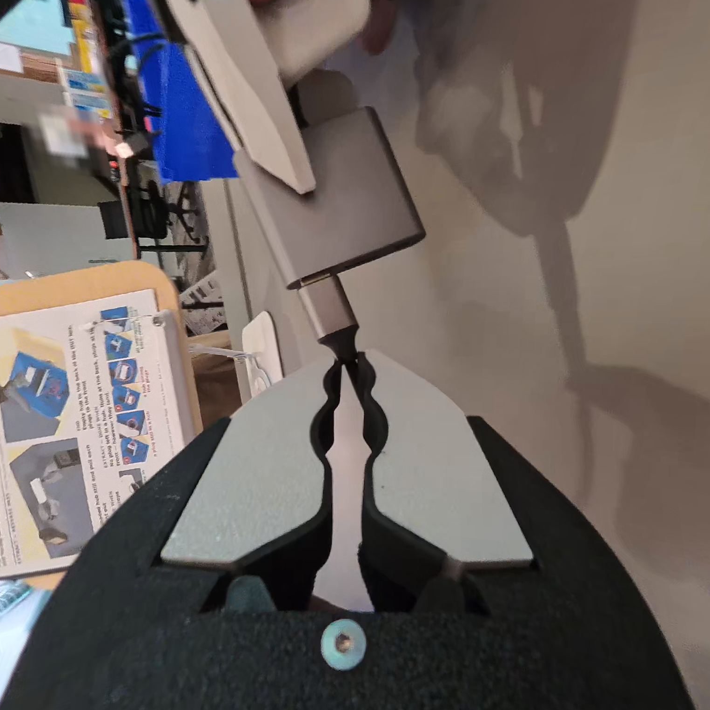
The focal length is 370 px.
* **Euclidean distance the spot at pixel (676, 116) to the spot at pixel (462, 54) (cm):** 10.5
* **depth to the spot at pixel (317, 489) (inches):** 2.9
